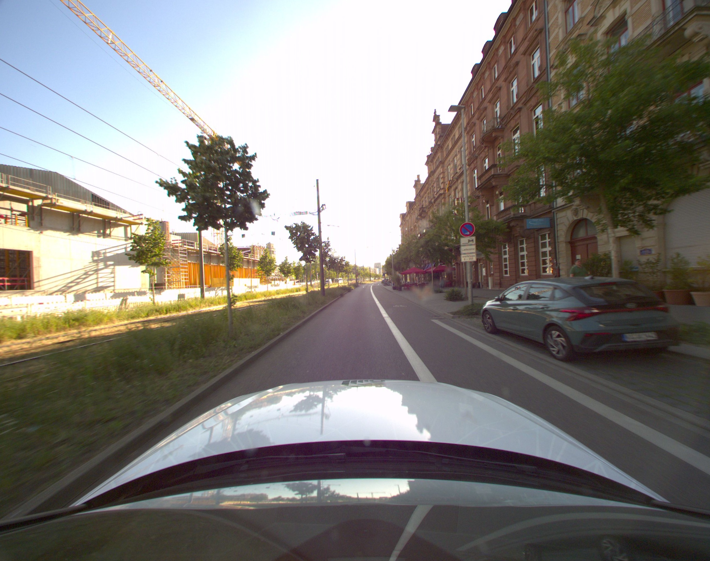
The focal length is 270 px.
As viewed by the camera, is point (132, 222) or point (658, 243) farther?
point (132, 222)

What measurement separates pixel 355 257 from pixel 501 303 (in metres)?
64.2

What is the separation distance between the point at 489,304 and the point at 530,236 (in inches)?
517

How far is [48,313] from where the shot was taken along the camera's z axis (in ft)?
37.0

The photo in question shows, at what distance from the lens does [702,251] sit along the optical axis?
895 cm

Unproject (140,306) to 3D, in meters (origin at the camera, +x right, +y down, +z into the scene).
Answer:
(-13.61, 1.66, 16.45)

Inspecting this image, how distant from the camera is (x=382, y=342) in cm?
673

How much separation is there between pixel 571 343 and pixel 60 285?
40.4 m

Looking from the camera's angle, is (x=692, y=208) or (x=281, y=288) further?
(x=281, y=288)

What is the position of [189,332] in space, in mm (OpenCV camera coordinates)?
(-3650, 1134, 5678)

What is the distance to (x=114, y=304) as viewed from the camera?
14.9 m

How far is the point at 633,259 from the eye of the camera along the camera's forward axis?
1132 centimetres

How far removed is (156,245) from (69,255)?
2059 centimetres

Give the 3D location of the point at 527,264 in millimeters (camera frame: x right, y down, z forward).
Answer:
(11792, -993, 18723)

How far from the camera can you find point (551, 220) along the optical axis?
15624 millimetres

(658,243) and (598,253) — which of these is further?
(598,253)

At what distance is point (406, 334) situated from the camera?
7661 mm

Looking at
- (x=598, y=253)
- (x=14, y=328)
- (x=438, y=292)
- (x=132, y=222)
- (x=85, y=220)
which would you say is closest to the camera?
(x=14, y=328)

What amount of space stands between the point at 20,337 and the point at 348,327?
11.4 meters

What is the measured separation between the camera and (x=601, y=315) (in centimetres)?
438

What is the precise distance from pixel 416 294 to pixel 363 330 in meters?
17.0

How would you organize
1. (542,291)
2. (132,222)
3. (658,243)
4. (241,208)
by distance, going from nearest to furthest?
1. (542,291)
2. (241,208)
3. (658,243)
4. (132,222)

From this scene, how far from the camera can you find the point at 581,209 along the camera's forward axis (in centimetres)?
1240
